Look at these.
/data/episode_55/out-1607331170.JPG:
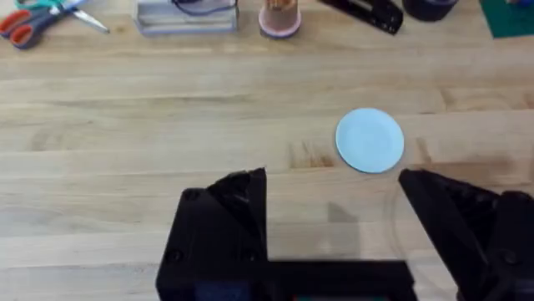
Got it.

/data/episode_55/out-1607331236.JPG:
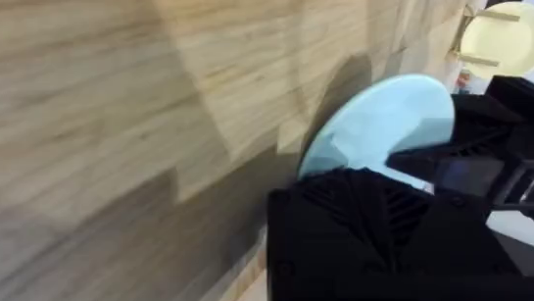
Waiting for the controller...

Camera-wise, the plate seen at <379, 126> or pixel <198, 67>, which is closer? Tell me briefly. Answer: Pixel <198, 67> is in front.
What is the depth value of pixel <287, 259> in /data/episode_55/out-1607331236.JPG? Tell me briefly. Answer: Its depth is about 13.1 cm.
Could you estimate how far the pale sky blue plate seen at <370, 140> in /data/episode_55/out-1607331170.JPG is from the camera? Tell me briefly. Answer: 51.5 cm, roughly.
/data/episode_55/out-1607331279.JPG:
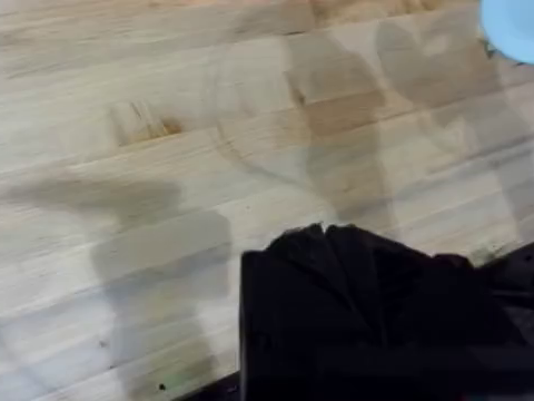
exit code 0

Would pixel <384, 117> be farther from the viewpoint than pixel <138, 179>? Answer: yes
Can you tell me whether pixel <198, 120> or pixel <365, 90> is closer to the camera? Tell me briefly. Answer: The nearer one is pixel <198, 120>.
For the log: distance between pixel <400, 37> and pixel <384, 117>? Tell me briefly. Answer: Around 11.9 cm, point to point.
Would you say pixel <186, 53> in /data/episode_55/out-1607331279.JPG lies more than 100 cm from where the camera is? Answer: no
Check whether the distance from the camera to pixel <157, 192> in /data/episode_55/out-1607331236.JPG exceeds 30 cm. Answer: no
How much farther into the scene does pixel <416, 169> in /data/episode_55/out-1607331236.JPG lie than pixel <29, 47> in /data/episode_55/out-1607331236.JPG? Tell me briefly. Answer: 16.0 cm, approximately.
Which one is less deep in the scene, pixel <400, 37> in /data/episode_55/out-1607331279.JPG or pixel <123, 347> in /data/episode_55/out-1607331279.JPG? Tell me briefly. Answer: Pixel <123, 347> in /data/episode_55/out-1607331279.JPG is the nearer one.
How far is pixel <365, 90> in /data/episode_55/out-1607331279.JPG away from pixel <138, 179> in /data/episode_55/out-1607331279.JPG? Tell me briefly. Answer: Close to 32.5 cm.
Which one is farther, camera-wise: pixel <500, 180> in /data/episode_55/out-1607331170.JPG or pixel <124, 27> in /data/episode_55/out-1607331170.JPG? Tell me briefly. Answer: I think pixel <124, 27> in /data/episode_55/out-1607331170.JPG.
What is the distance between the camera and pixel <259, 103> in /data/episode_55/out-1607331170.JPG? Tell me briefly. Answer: Maybe 53.8 cm.
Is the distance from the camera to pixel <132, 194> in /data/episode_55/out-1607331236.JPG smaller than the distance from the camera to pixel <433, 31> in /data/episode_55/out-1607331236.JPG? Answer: yes
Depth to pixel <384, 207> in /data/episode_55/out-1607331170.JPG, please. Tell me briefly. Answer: Roughly 48.8 cm from the viewpoint.
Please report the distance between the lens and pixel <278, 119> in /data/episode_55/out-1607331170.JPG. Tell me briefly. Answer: That's 52.9 cm.
